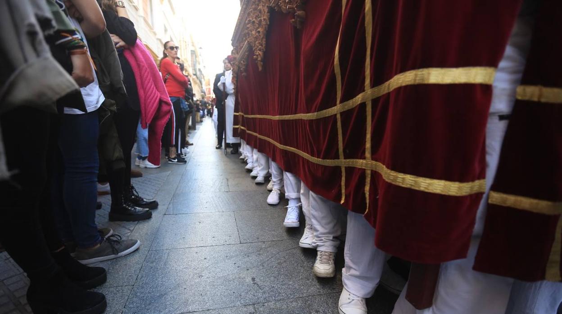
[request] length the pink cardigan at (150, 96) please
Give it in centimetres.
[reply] 67.8
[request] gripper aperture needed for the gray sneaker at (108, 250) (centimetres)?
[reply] 8.8
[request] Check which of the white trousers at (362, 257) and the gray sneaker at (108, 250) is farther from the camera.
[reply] gray sneaker
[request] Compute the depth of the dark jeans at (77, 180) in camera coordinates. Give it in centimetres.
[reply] 115.9
